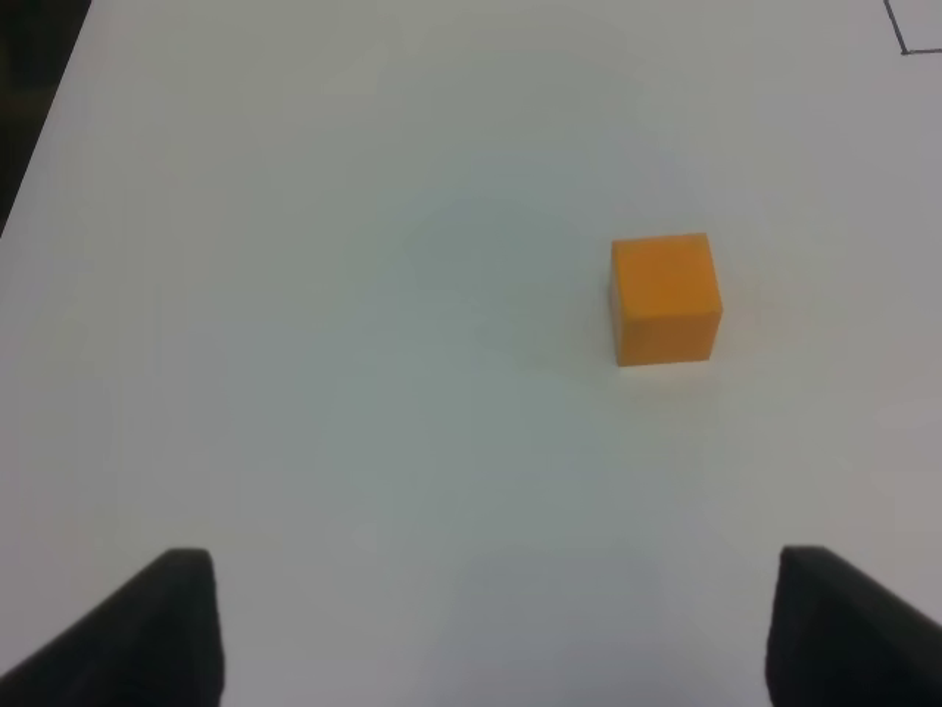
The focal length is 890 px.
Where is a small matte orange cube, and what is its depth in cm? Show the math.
Location: (666, 299)
Edge pixels: (660, 236), (670, 362)
Size in pixels = √((670 - 660)² + (362 - 236)²) = 126 px
Real size ≈ 5.5 cm
Distance from the camera = focal length × real size / size in pixels = 890 × 5.5 / 126 = 38.8 cm
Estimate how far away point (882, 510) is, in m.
0.35
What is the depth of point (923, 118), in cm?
45.2
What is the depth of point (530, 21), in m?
0.51
